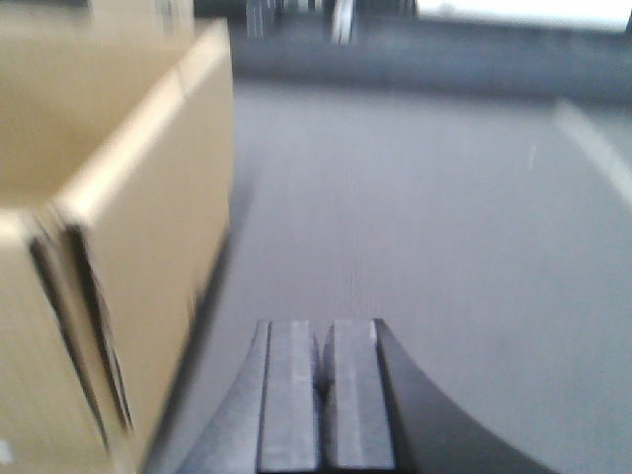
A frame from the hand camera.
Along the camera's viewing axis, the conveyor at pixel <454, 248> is 532 mm out.
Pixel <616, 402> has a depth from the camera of 371 mm.
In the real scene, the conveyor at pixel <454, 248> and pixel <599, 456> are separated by 242 mm, point to point.
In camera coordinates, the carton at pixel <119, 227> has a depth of 230 mm.
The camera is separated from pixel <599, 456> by 333 mm.
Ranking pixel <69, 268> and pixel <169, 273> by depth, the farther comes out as pixel <169, 273>.
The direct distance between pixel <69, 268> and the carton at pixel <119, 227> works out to 32 mm.
